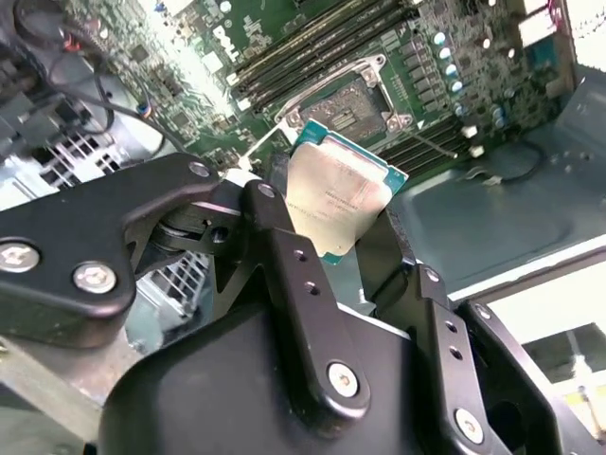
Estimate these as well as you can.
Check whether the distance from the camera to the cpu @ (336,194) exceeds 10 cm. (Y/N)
Y
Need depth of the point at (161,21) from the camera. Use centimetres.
28.3
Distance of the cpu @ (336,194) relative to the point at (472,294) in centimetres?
13.6
